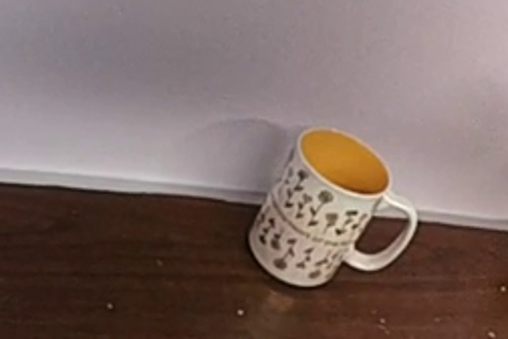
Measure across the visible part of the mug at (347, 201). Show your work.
Actual span ≈ 13.1 cm
Opposite edges: (303, 285), (373, 153)
Span in pixels = sqrt((373 - 303)^2 + (285 - 153)^2) = 149 px
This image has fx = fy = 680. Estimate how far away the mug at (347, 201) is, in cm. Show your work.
Depth = focal length * actual span / span in pixels = 680 * 13.1 / 149 = 59.8 cm
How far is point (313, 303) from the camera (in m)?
0.60
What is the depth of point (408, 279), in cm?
67.8
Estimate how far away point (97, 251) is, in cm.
55.9
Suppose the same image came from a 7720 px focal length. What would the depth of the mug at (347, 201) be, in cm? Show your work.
Depth = focal length * actual span / span in pixels = 7720 * 13.1 / 149 = 678.7 cm
